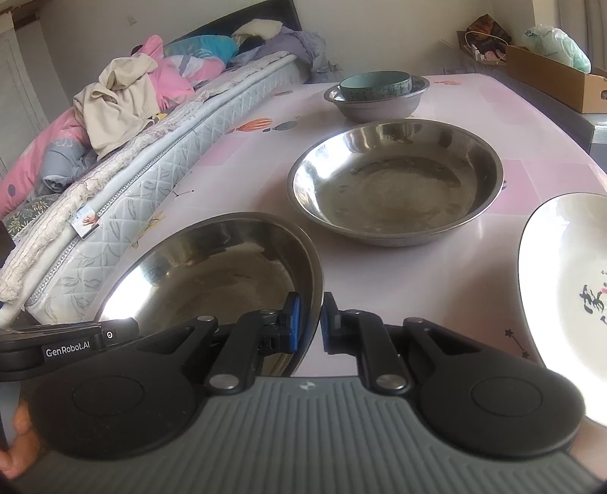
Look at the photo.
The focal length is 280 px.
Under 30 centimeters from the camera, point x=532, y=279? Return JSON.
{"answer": true}
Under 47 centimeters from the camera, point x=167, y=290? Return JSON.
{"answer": true}
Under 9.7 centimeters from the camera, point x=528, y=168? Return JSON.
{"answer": false}
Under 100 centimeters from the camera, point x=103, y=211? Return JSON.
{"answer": true}
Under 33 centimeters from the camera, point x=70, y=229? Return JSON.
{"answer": false}
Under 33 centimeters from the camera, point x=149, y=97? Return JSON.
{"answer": false}
